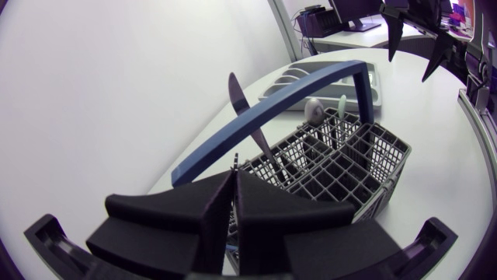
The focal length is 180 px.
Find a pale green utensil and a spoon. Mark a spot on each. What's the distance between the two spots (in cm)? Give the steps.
Pale green utensil: at (341, 105), depth ~ 20.7 cm
Spoon: at (312, 109), depth ~ 22.6 cm
Offset in the image plane ~ 3.6 cm
Depth offset = 22.6 - 20.7 = 1.9 cm
Straight-line distance = sqrt(offset in the image plane**2 + depth offset**2) = sqrt(3.6**2 + 1.9**2) = 4.1 cm
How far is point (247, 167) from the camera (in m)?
0.249
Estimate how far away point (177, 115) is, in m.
0.589
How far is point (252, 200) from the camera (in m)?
0.056
